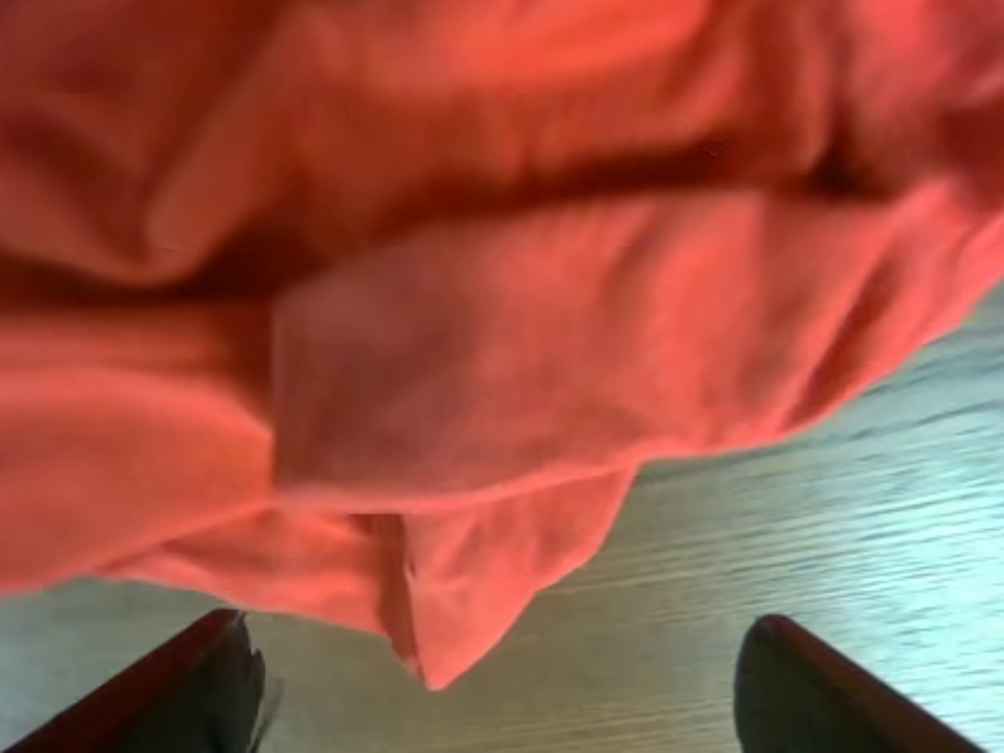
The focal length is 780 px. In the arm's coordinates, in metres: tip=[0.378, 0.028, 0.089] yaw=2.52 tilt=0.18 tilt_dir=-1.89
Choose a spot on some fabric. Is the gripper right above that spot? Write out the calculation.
Fabric: at (276, 247)
Spot straight below the gripper: (516, 435)
Error right in the picture ≈ -0.057 m
Error up in the picture ≈ 0.039 m
Picture right, in the arm's axes = (cos(yaw), sin(yaw)) = (cos(2.52), sin(2.52)) = (-0.813, 0.582)
Picture up, in the arm's axes = (-sin(yaw), cos(yaw)) = (-0.582, -0.813)
Move = error right × picture right + error up × picture up = -0.057 × (-0.813, 0.582) + 0.039 × (-0.582, -0.813) = (0.024, -0.065) m
Target = tip + move = (0.378, 0.028) + (0.024, -0.065) = (0.402, -0.037) m
Distance to move = √(0.024² + (-0.065)²) = 0.069 m
Lined up (within 0.02 m)? 0.069 ≥ 0.02, so no
